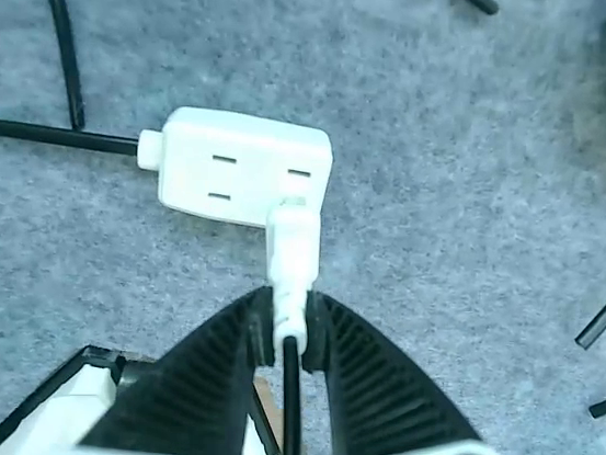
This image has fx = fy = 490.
**From the camera's point of view, is the white plug @ [292, 254] or the spot at [455, 203] farther away?**
The spot at [455, 203], it's more distant.

**Let me know the depth of the spot at [66, 137].**
About 157 millimeters.

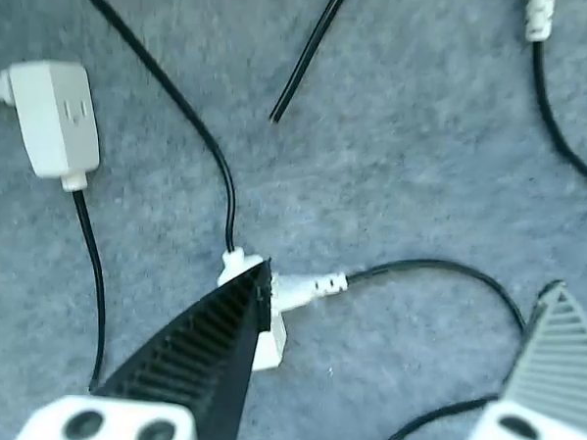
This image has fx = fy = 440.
**Let me know the depth of the white plug @ [309, 287].**
About 205 millimeters.

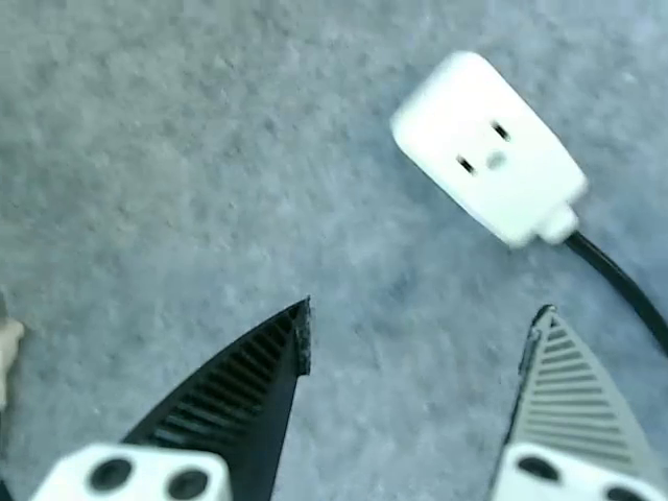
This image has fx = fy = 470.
**Let me know the depth of the socket @ [487, 149].**
About 125 millimeters.

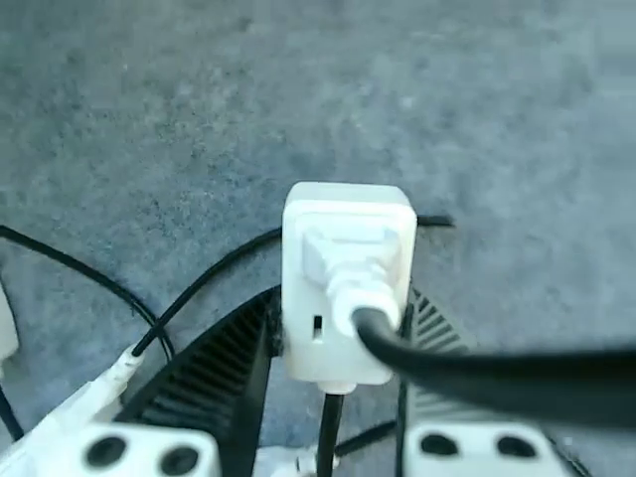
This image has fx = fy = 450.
**Let me know the depth of the spot at [296, 295].**
About 116 millimeters.

